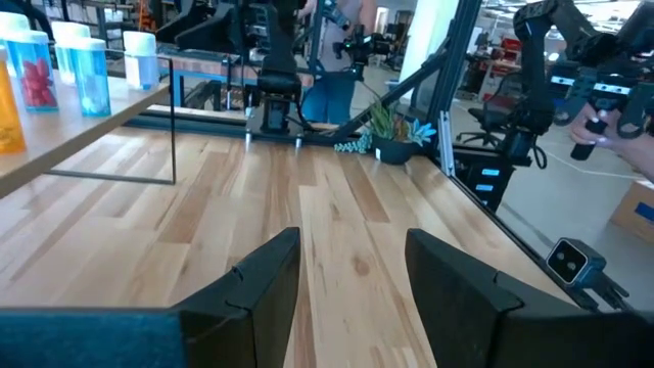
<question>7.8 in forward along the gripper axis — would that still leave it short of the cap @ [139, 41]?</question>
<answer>yes</answer>
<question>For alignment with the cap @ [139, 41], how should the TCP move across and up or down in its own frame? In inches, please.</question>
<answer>It's 8.9 in left and 3.3 in up.</answer>
